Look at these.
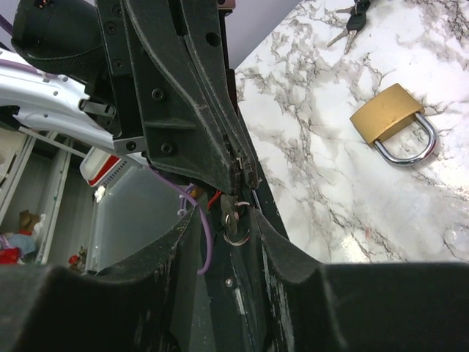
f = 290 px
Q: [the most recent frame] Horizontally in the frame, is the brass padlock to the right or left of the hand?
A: right
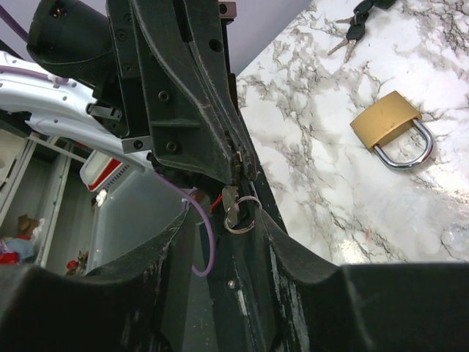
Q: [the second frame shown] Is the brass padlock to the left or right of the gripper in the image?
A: right
